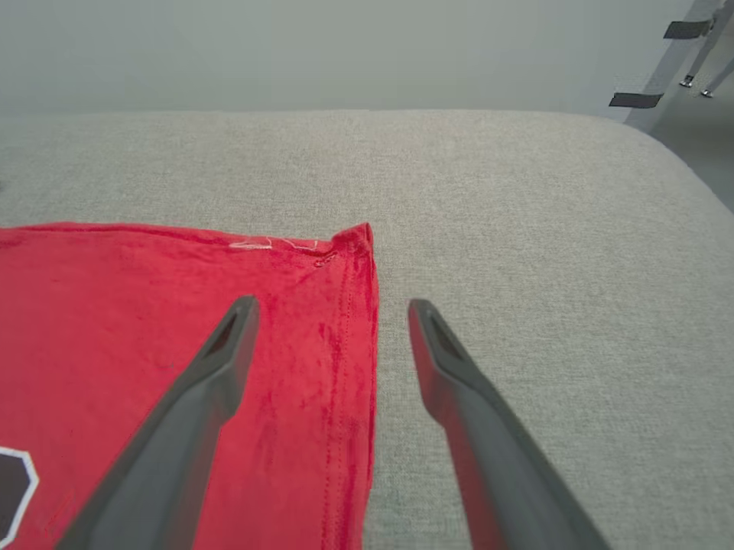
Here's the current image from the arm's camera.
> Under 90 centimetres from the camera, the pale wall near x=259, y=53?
yes
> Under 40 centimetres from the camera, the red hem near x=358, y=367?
yes
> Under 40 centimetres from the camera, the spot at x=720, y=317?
yes
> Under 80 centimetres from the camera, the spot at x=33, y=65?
yes
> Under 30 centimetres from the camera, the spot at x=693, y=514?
yes
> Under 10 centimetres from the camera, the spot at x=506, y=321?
no
